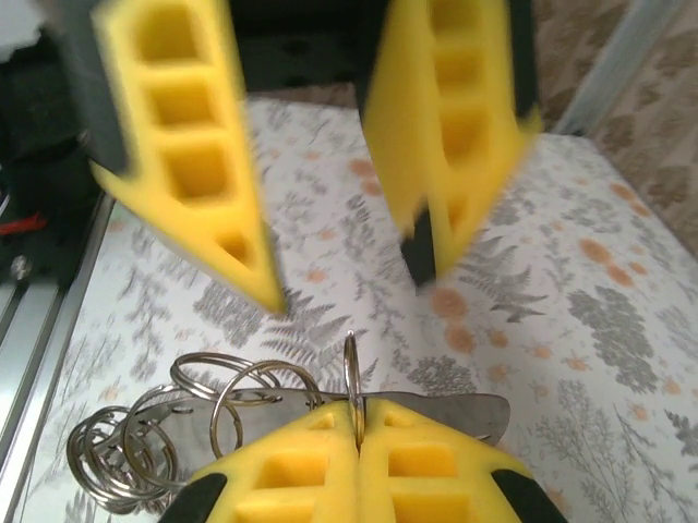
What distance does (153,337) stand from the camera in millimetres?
332

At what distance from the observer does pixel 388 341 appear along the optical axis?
37.4cm

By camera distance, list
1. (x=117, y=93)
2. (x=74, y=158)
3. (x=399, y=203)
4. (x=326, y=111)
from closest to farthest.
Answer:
(x=117, y=93), (x=399, y=203), (x=74, y=158), (x=326, y=111)

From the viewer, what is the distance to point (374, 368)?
0.354 meters

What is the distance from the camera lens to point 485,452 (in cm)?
6.9

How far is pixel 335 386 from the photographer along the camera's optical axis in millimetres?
336

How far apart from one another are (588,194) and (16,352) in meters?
0.680

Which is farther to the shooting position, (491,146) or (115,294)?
(115,294)

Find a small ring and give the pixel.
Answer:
(349,372)

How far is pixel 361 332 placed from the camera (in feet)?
1.228

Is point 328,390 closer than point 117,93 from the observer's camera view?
No

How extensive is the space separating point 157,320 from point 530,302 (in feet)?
1.171

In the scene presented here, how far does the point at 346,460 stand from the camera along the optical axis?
6.8 cm

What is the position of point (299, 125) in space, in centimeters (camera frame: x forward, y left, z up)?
(57.8, 7.2, 18.4)

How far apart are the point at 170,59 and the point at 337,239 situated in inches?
14.52

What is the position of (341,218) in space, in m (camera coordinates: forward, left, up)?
(0.469, 0.011, 0.047)

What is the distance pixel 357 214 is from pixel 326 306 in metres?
0.135

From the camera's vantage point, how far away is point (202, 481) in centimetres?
6.4
